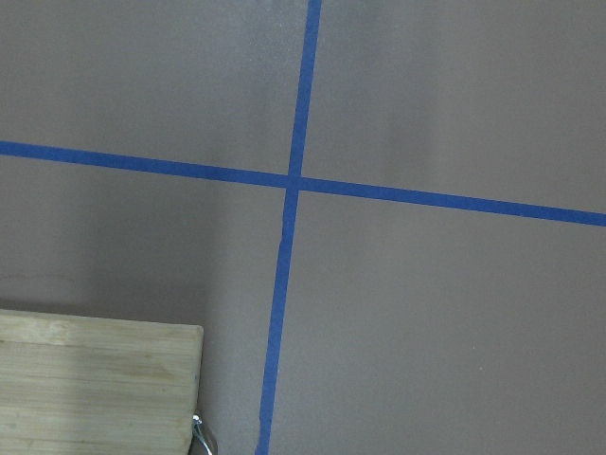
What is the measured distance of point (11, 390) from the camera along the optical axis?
0.308 m

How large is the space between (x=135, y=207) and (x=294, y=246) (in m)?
0.125

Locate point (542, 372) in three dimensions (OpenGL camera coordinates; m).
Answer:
(0.194, -0.119, -0.356)

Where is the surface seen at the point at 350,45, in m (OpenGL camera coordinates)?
(0.037, 0.143, -0.346)

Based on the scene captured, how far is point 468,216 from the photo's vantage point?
0.352 m

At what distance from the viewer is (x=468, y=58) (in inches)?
13.89

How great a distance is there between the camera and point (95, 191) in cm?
33.0

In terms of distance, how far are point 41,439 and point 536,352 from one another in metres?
0.381

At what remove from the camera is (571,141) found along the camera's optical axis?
0.359 metres

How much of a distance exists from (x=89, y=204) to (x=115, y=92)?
0.087 metres

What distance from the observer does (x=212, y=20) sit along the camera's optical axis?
0.338 meters

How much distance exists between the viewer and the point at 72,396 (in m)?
0.311

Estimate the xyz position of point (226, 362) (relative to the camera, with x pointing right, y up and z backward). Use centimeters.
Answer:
(-6.0, -10.5, -33.7)

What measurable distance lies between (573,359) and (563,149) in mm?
173

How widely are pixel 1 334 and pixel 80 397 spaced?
71 mm

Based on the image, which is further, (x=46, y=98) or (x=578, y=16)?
(x=578, y=16)

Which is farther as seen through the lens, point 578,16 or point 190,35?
point 578,16

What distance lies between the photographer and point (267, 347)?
0.339 metres

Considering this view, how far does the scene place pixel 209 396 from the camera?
33.5 centimetres
